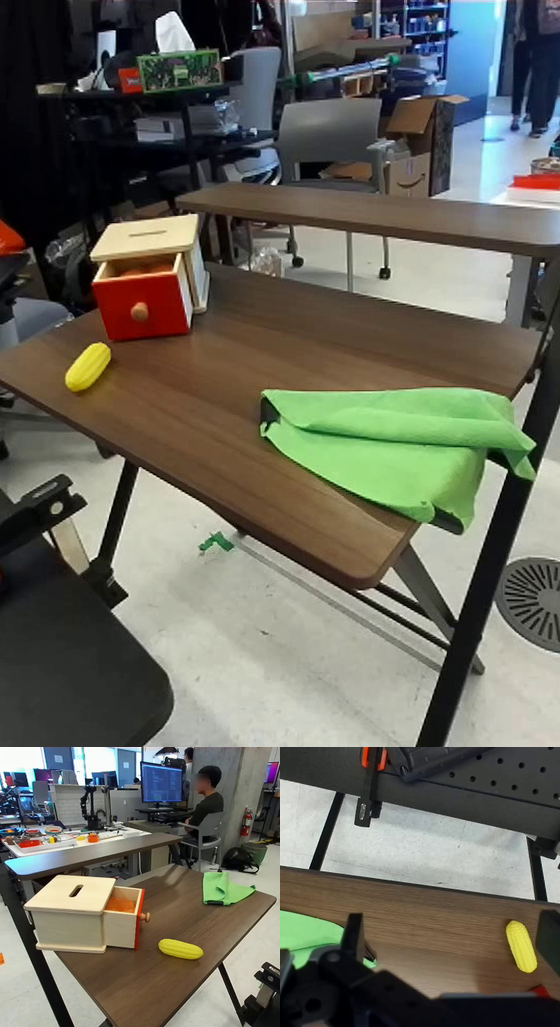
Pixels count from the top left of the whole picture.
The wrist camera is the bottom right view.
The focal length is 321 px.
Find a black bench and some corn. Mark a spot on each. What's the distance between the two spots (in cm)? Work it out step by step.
Black bench: pixel (494, 800), depth: about 43.7 cm
Corn: pixel (520, 946), depth: about 50.1 cm
Offset in the image plane: about 21.9 cm
Depth offset = 50.1 - 43.7 = 6.4 cm
Straight-line distance = sqrt(offset in the image plane^2 + depth offset^2) = sqrt(21.9^2 + 6.4^2) = 22.8 cm
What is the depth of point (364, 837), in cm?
129.5
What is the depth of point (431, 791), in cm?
44.1
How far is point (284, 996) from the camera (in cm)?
9.9
